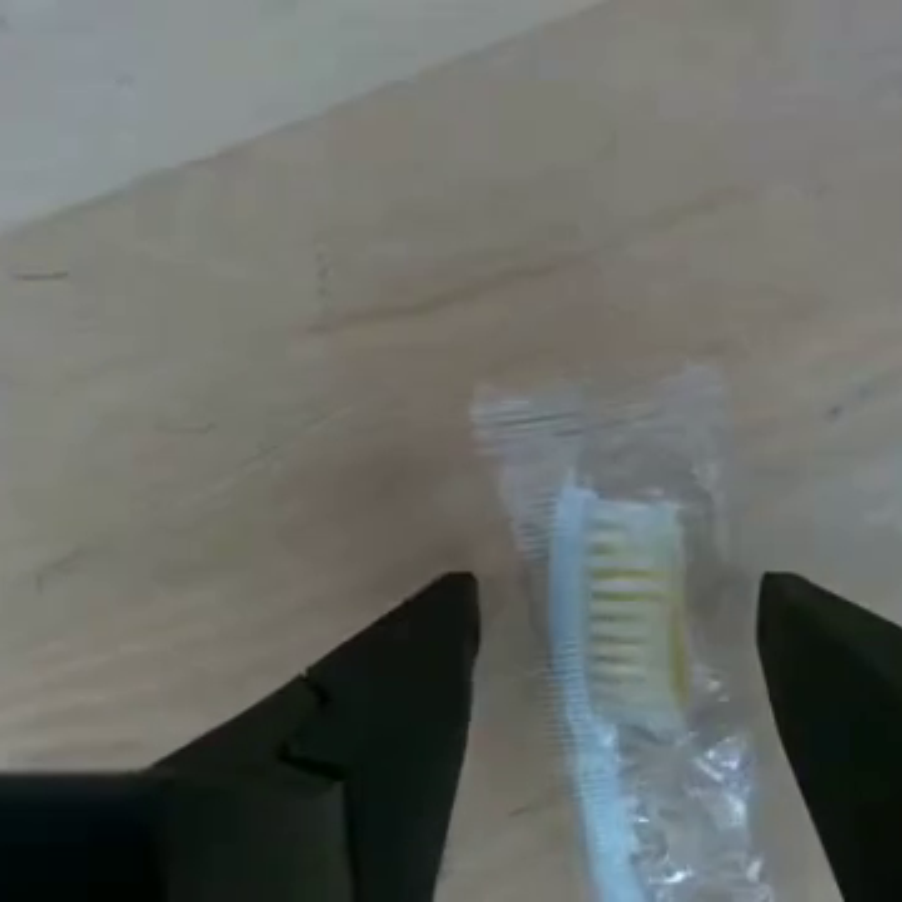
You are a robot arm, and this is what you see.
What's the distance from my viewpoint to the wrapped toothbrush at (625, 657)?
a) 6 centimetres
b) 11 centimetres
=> b)
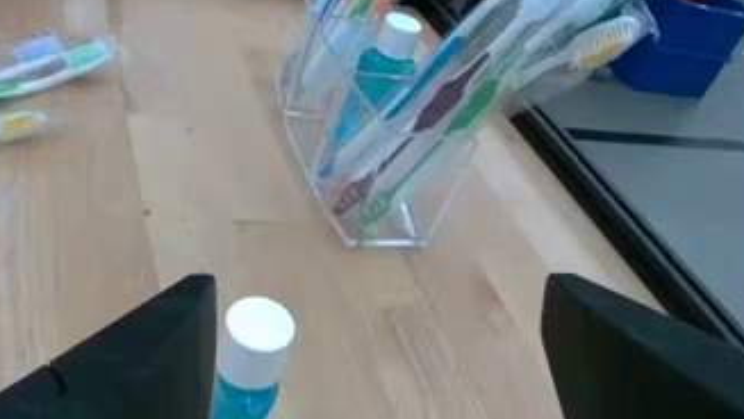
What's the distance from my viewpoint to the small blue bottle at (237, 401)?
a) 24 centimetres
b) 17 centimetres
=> a)
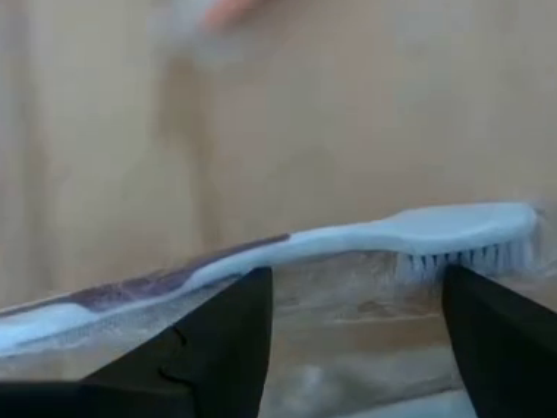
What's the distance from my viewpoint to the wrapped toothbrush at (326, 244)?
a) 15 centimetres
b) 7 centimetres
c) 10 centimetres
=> c)
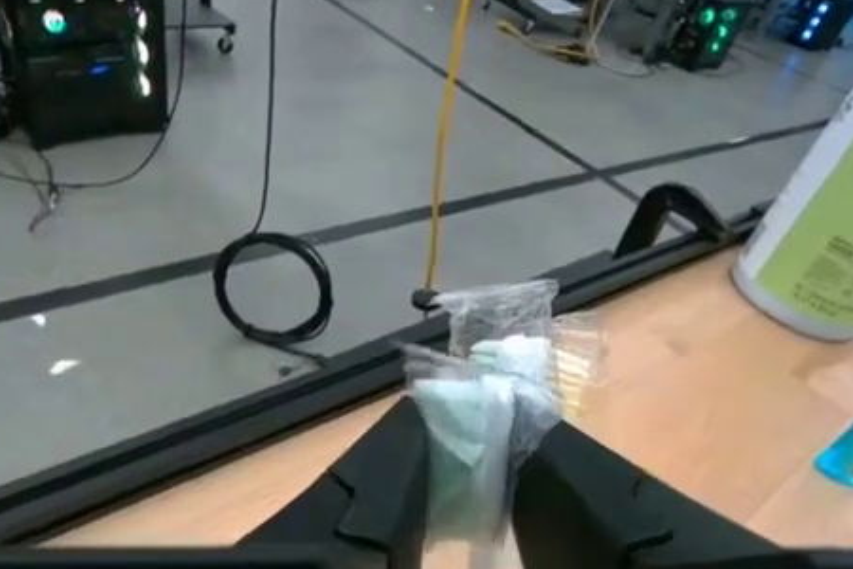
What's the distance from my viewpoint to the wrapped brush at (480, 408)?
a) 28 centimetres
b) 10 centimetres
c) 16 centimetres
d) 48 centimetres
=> b)
